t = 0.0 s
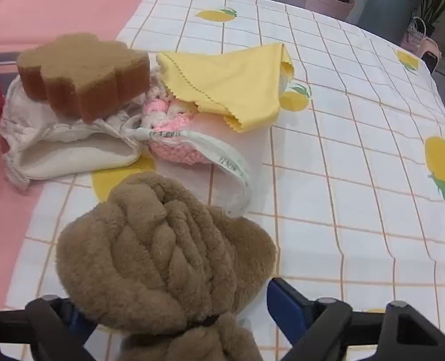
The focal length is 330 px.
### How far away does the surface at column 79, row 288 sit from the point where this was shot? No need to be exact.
0.09 metres.

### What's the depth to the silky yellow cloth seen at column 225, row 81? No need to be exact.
0.24 metres.

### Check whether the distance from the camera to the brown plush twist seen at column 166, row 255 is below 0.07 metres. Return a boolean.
False

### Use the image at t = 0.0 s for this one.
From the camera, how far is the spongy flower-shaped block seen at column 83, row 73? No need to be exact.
0.20 metres.

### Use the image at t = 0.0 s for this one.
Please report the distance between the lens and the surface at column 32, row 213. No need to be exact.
0.19 metres.

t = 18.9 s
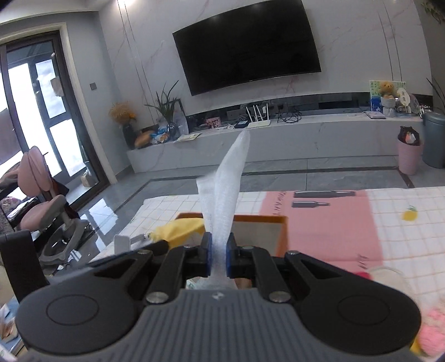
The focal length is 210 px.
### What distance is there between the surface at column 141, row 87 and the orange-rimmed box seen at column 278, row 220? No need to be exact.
2.32 metres.

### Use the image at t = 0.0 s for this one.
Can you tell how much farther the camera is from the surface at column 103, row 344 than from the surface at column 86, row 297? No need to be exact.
0.07 metres.

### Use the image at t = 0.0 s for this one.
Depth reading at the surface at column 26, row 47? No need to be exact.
0.30 metres.

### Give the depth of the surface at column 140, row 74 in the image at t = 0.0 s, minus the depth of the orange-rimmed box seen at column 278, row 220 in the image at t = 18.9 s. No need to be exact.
-0.09 metres.

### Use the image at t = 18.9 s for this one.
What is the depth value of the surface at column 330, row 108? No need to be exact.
1.51 metres.

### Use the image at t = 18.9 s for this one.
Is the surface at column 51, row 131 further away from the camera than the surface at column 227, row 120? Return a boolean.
True

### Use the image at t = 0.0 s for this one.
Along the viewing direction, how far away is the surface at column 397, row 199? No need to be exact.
0.27 metres.

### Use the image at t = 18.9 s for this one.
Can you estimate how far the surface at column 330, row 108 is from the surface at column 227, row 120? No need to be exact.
0.98 metres.

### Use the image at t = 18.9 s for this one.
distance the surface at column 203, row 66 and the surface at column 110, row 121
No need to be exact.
1.37 metres.

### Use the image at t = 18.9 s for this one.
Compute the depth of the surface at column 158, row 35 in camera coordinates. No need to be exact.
1.65 metres.

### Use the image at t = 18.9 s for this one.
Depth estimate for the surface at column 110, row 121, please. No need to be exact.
2.24 metres.

